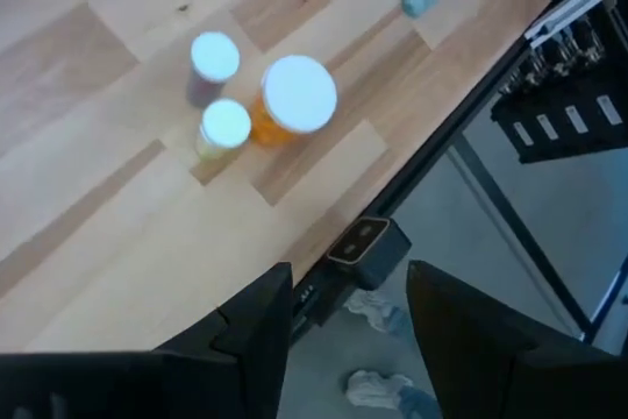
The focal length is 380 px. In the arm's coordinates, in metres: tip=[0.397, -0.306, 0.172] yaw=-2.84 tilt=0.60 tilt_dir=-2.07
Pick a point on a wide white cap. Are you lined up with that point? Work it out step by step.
Wide white cap: pixel (300, 93)
Spot straight below the gripper: (222, 253)
Offset right in the image ≈ 0.029 m
Offset up in the image ≈ 0.095 m
Image right, in the arm's axes = (cos(yaw), sin(yaw)) = (cos(-2.84), sin(-2.84)) = (-0.955, -0.297)
Image up, in the arm's axes = (-sin(yaw), cos(yaw)) = (0.297, -0.955)
Move = offset right × image right + offset up × image up = 0.029 × (-0.955, -0.297) + 0.095 × (0.297, -0.955) = (0.001, -0.099) m
New position = tip + move = (0.397, -0.306) + (0.001, -0.099) = (0.398, -0.405) m
Distance to move = √(0.001² + (-0.099)²) = 0.099 m
Lined up (within 0.02 m)? 0.099 ≥ 0.02, so no
